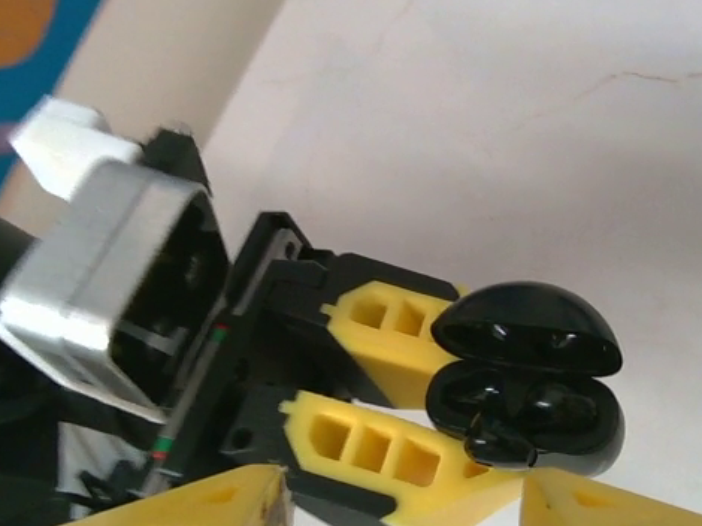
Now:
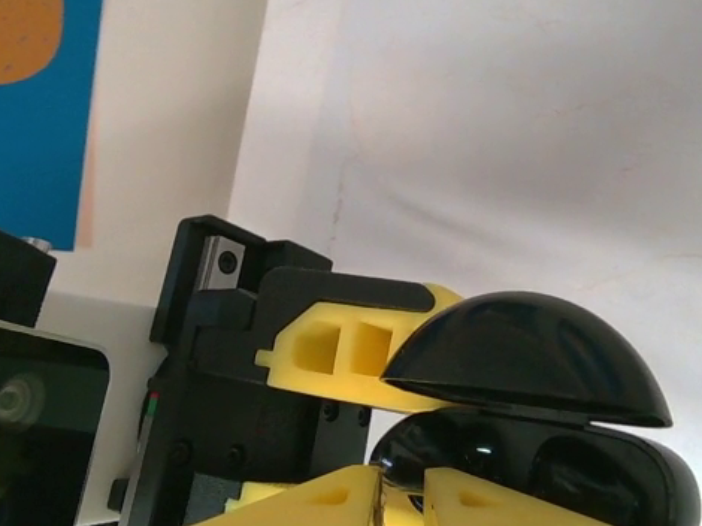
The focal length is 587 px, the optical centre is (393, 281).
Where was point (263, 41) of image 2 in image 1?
[232, 103]
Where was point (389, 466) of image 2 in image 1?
moved
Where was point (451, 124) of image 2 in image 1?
[399, 209]
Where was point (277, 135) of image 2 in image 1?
[225, 186]
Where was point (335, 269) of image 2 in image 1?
hidden
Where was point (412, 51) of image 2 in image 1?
[376, 144]
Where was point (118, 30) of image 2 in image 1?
[97, 54]
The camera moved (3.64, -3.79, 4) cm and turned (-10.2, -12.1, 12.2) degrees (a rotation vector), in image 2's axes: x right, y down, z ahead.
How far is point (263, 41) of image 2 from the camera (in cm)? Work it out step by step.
Match in image 1: (232, 103)
Lens distortion: small
With the camera's turn undone = (232, 103) rotated by (10.2, 12.1, -12.2) degrees = (307, 19)
Parallax in x = 307 - 263 = 44 px
Pixels from centre = 307 - 393 = -86 px
Depth = (focal length · move right - pixels from centre · move ahead) / parallax = (587 · 3.64 - (-86) · 4) / 44 = (2136.68 - (-344)) / 44 = 2480.68 / 44 = 56.4 cm
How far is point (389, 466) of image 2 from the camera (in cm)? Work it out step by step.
Match in image 1: it moved, so can't triangulate
Depth ≈ 10.4 cm
